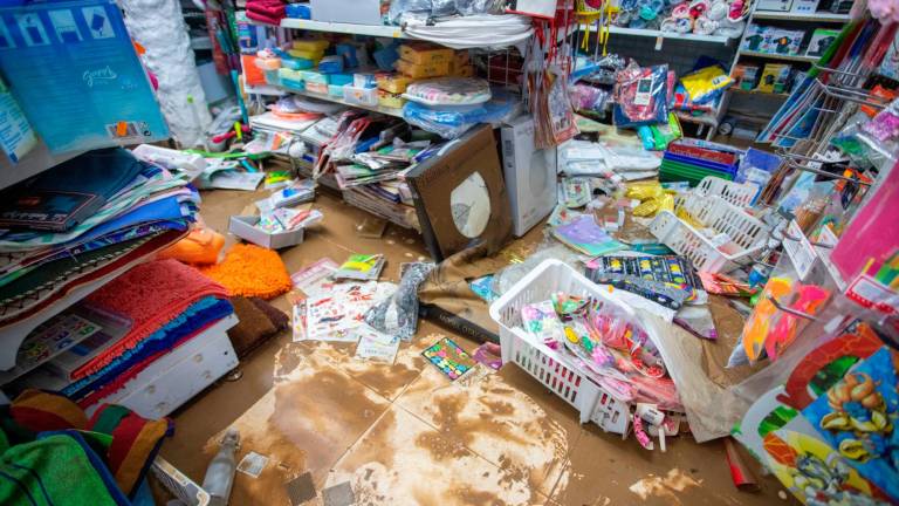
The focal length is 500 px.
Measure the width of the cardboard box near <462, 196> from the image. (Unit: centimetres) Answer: approximately 43.7 cm
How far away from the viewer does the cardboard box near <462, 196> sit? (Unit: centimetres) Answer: approximately 180.1 cm
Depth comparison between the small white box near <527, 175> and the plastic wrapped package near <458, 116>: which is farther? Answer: the small white box
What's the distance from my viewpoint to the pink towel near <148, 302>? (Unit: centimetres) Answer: approximately 132.6 cm
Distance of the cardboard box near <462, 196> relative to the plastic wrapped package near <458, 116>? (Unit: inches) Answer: approximately 10.9 in
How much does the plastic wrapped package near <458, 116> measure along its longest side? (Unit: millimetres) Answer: approximately 396 mm
